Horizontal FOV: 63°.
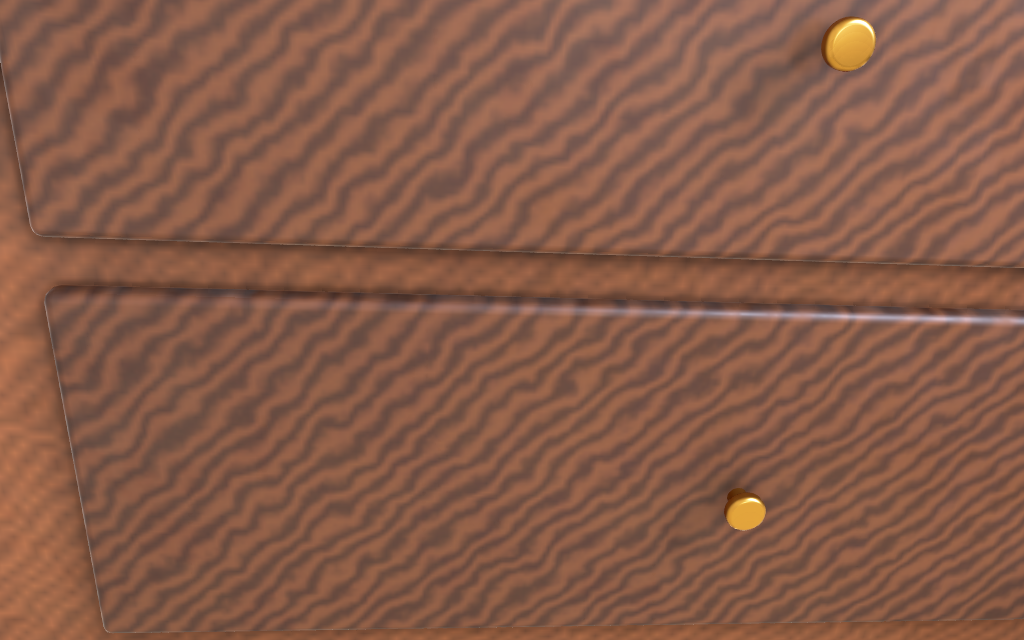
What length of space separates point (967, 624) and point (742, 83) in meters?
0.56

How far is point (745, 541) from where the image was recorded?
669 millimetres

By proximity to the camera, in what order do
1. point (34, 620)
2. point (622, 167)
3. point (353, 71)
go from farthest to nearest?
1. point (34, 620)
2. point (622, 167)
3. point (353, 71)

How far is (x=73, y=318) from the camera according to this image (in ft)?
1.78

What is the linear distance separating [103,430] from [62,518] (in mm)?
103

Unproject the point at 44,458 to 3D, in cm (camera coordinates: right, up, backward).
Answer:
(-33.9, -10.0, -60.4)

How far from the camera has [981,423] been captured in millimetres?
640

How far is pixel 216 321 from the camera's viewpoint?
1.809ft

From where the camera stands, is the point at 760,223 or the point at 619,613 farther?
the point at 619,613

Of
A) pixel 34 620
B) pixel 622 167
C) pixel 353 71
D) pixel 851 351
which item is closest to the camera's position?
pixel 353 71

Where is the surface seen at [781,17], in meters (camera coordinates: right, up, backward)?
(0.162, 0.182, -0.501)

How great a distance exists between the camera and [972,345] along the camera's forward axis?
61.0 centimetres

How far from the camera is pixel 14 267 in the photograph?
54.3 centimetres

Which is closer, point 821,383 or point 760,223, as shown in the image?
point 760,223

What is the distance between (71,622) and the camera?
2.192 ft

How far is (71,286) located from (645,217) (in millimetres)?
379

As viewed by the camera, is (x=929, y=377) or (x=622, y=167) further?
(x=929, y=377)

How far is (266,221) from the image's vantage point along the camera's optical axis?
1.726 ft

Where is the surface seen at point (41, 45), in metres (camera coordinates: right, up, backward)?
(-0.267, 0.156, -0.472)

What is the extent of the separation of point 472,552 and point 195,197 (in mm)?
334

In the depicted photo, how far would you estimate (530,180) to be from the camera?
1.737 feet

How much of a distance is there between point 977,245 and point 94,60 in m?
0.58

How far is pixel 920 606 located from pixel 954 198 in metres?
0.37
